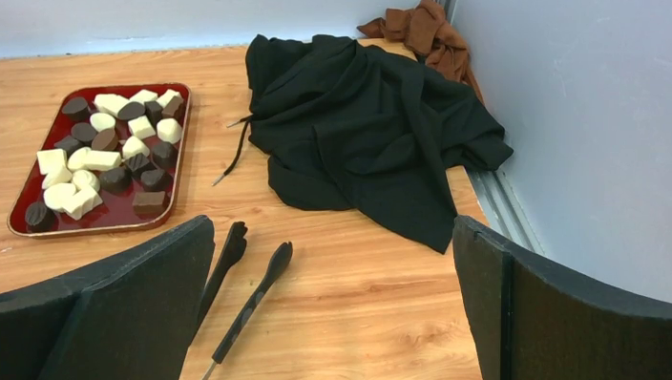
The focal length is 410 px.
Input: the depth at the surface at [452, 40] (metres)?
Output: 0.621 m
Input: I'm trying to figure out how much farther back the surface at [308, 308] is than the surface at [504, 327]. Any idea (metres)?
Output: 0.304 m
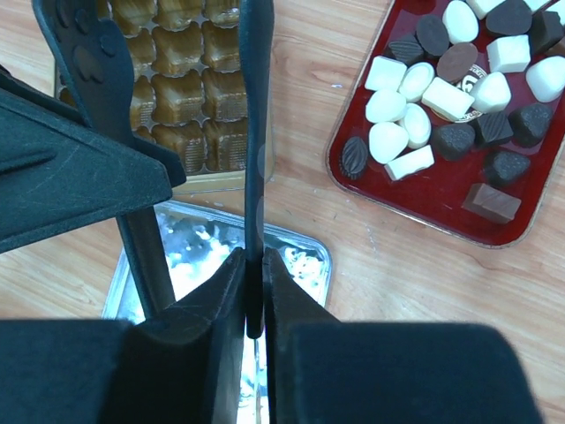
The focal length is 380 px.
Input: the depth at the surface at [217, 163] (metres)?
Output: 0.339 m
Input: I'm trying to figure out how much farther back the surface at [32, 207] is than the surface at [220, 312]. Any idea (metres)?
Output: 0.025 m
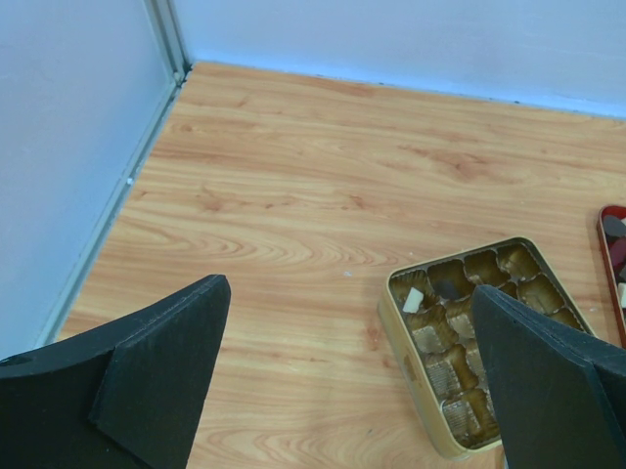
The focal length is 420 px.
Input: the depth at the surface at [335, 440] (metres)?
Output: 0.394 m
